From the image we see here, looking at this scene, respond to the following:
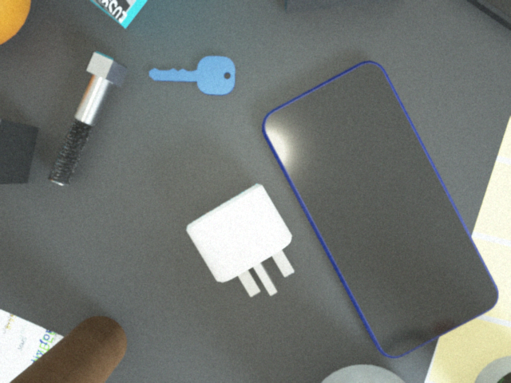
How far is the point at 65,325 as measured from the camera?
0.791ft

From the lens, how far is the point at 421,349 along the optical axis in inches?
9.47

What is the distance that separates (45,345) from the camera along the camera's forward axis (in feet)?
0.789

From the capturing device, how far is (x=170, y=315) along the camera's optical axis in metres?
0.241

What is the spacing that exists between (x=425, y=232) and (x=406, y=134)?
5.6 cm

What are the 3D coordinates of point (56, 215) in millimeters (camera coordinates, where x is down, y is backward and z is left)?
(14, -239, 115)

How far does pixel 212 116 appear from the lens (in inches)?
9.31

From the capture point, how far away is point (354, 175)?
0.752ft

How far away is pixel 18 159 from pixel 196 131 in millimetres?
97

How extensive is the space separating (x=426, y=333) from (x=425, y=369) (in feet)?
0.084

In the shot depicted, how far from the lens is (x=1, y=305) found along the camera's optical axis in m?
0.241

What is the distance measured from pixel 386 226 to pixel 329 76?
0.297ft

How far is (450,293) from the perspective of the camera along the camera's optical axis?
23.1 centimetres

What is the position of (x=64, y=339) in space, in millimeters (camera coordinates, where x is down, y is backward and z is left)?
(74, -207, 96)
